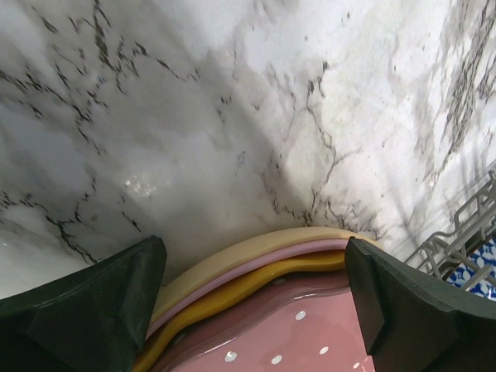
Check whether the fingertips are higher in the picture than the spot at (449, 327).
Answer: Yes.
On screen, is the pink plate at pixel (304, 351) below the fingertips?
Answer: Yes.
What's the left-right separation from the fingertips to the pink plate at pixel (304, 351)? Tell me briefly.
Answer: My estimate is 2.8 cm right.
